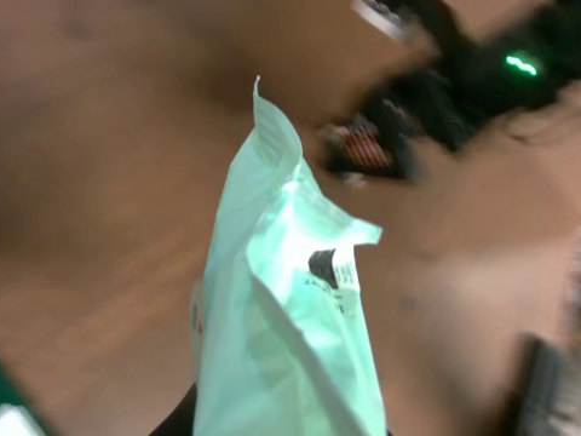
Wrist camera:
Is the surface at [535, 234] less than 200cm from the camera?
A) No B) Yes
B) Yes
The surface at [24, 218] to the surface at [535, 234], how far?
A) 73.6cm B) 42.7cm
A) 73.6cm
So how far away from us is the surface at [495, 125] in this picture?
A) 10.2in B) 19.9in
A) 10.2in
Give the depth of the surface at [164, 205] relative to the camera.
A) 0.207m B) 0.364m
B) 0.364m
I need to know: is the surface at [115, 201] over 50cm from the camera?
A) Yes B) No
B) No
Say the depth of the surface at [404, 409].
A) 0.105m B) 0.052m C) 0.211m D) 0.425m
D) 0.425m
